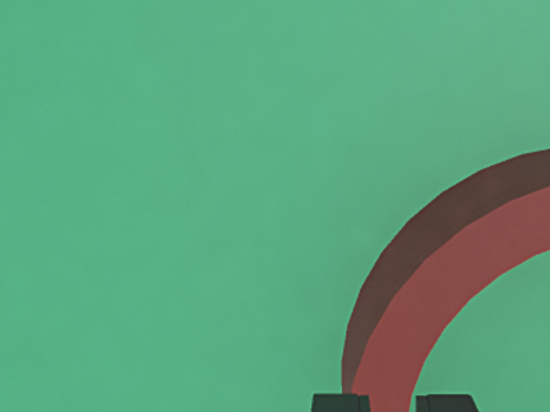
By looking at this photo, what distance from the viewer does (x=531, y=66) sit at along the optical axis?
149 millimetres

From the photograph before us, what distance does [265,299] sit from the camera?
16.4cm

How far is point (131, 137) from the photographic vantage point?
0.513 ft

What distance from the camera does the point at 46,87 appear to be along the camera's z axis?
0.507 feet

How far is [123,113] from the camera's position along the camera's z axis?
15.5 cm

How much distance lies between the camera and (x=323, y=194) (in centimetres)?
15.8

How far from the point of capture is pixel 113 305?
0.543 feet

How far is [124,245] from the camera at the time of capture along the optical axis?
6.38 inches

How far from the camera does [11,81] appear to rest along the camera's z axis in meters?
0.155
